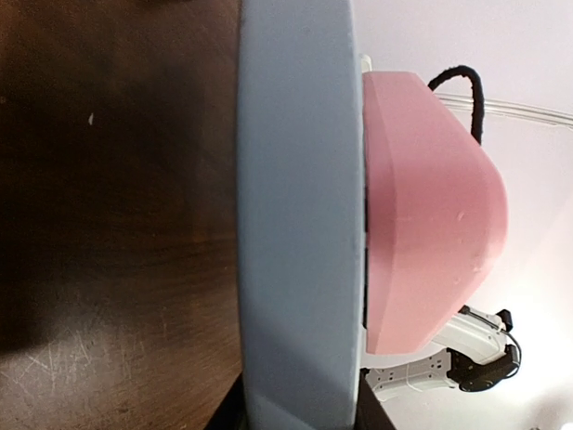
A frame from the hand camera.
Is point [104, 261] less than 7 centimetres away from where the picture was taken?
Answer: no
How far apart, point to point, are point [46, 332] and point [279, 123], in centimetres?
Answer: ~10.6 centimetres
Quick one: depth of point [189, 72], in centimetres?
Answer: ~15.8 centimetres
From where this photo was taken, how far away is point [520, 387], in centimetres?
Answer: ~70.6 centimetres
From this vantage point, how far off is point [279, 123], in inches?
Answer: ~2.2 inches
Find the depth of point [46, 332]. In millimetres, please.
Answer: ~83 millimetres
